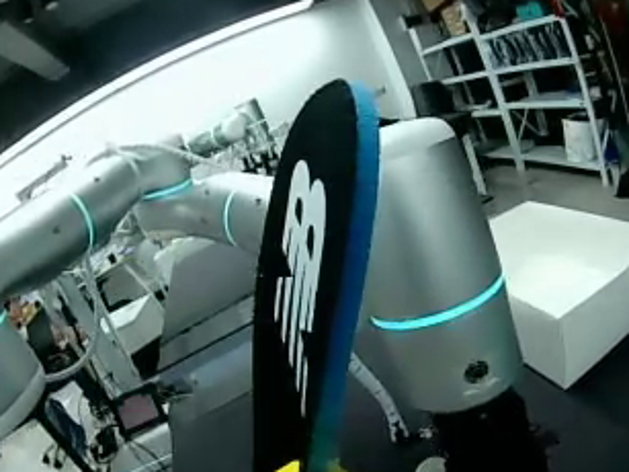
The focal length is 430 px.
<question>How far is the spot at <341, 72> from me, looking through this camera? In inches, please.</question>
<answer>187.9</answer>
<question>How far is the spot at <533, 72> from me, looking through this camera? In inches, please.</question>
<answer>148.8</answer>
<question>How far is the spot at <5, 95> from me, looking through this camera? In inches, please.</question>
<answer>151.0</answer>
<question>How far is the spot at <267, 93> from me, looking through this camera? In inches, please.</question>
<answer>181.9</answer>
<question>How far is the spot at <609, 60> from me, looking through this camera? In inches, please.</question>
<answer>99.0</answer>
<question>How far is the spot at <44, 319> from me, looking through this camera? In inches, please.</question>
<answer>76.8</answer>
